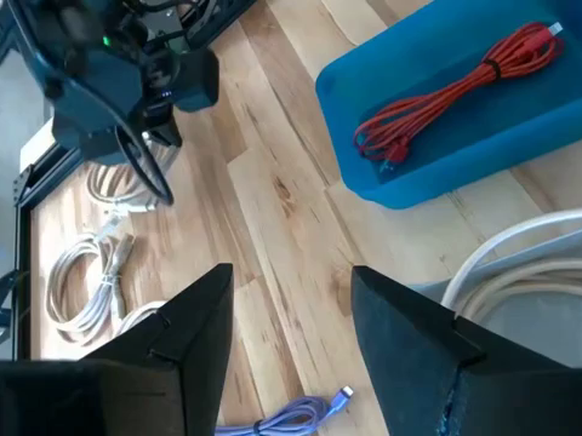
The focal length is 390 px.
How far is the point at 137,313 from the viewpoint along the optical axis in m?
0.434

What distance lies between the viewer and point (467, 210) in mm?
307

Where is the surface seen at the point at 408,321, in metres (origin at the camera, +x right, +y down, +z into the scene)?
(0.022, 0.020, 0.075)

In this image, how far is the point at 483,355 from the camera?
0.206ft

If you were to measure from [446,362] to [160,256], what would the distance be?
0.441m

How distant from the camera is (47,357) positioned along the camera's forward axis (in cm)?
51.9

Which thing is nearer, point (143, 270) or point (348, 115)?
point (348, 115)

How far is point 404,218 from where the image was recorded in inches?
13.01

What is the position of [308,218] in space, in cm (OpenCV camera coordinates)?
(1.6, 0.1, 37.7)

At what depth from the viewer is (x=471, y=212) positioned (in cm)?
30.6

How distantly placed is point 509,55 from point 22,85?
3830 millimetres

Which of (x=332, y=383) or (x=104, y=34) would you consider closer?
(x=104, y=34)

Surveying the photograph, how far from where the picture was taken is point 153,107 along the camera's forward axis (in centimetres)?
36.5

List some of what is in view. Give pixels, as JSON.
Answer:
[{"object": "blue bin", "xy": [452, 144]}, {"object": "white cable", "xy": [551, 265]}, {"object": "red cable", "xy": [466, 84]}, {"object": "purple cable", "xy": [287, 417]}]

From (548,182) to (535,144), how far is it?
0.118ft

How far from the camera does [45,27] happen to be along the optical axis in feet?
0.795

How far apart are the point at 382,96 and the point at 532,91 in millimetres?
112

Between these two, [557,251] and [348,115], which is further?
[348,115]
